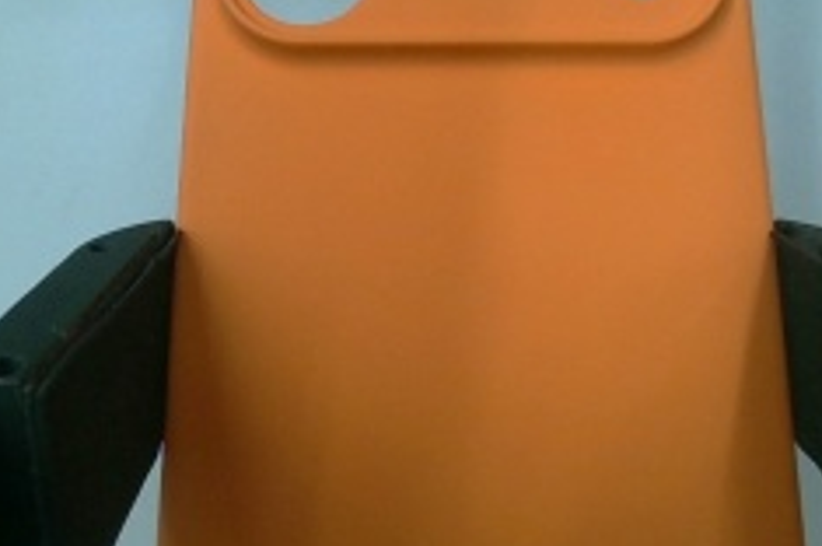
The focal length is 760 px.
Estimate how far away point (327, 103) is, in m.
0.089
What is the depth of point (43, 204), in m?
0.263
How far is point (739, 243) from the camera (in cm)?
8.5
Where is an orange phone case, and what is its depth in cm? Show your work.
Location: (484, 456)
Opposite edges: (183, 220), (767, 220)
Apparent span = 767 - 183 = 584 px
True span ~ 6.7 cm
Depth = focal length * true span / apparent span = 760 * 6.7 / 584 = 8.7 cm
